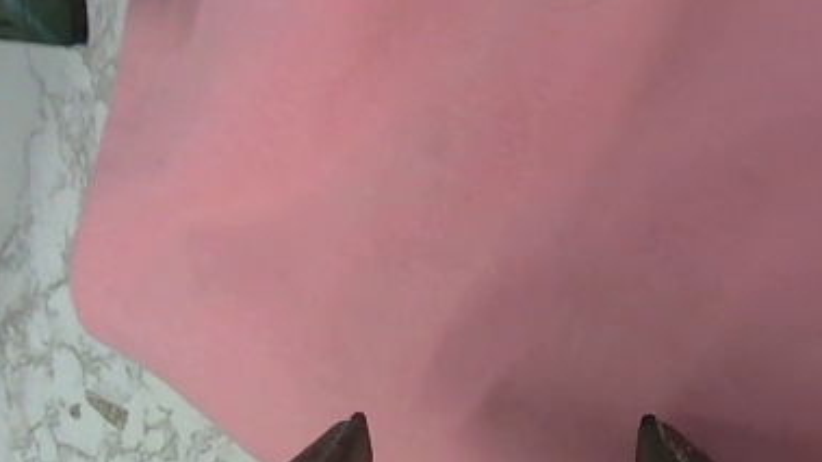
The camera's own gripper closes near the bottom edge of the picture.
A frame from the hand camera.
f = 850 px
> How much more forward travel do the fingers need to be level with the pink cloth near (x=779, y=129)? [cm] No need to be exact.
3
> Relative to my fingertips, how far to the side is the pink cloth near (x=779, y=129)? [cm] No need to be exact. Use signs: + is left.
-5
